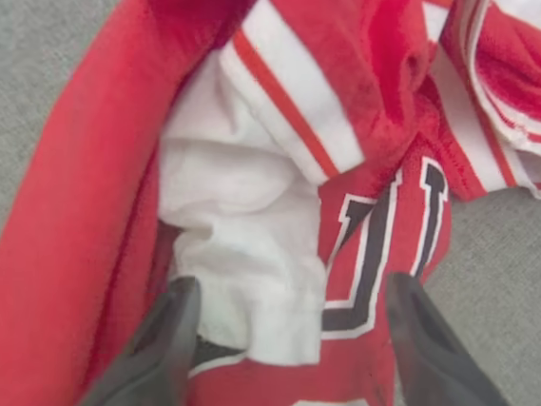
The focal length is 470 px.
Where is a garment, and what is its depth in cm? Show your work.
Location: (374, 86)
Edges: (27, 173), (393, 380)
Apparent span = sqrt((393 - 27)^2 + (380 - 173)^2) = 420 px
Actual span: about 10.8 cm
Depth = focal length * actual span / apparent span = 470 * 10.8 / 420 = 12.1 cm
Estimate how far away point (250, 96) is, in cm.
10.2
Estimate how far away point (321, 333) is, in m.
0.122
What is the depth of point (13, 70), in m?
0.158
